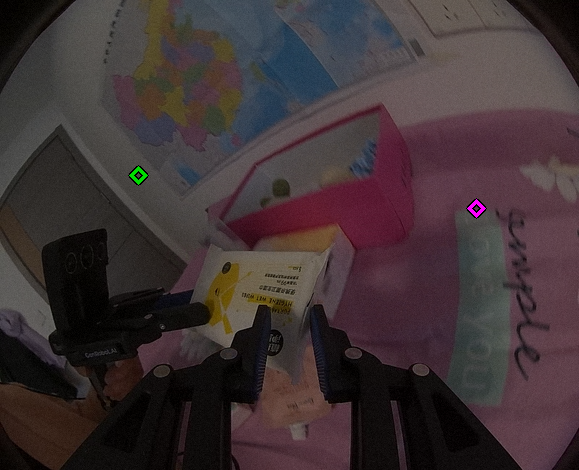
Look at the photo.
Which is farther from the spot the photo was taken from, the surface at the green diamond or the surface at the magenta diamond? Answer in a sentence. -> The surface at the green diamond lies farther out.
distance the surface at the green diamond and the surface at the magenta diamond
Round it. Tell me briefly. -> Straight line: 124 cm.
